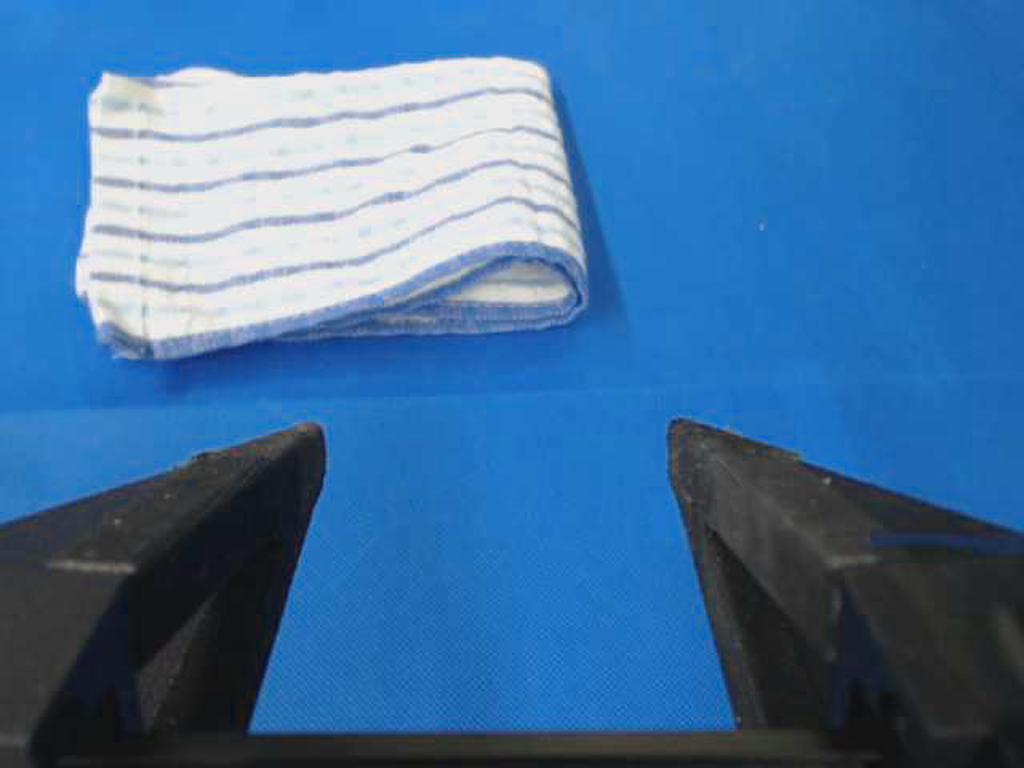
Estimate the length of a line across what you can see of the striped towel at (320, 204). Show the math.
Physical span ≈ 17.4 cm
Opposite edges: (87, 219), (571, 189)
Span in pixels = sqrt((571 - 87)^2 + (219 - 189)^2) = 485 px
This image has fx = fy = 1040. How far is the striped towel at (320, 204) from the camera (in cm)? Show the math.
Depth = focal length * physical span / span in pixels = 1040 * 17.4 / 485 = 37.3 cm
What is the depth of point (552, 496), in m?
0.313
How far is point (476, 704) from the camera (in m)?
0.273
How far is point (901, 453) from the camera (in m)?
0.326
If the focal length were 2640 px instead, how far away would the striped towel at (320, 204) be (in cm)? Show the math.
Depth = focal length * physical span / span in pixels = 2640 * 17.4 / 485 = 94.7 cm
